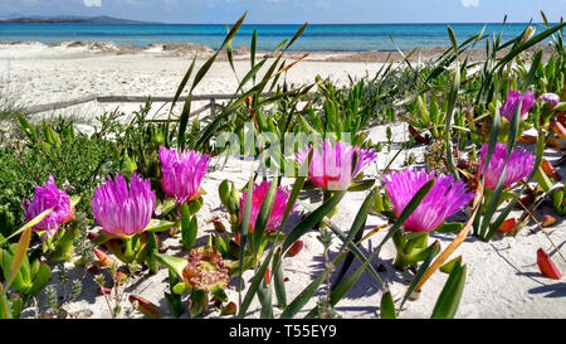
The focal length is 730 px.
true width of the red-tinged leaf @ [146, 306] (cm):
1.4
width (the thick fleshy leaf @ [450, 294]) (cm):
1.7
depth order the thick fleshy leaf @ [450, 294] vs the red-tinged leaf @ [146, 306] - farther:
red-tinged leaf
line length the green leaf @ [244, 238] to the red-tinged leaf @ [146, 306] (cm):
13.2
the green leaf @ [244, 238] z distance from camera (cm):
68.5
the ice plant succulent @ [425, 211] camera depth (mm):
742
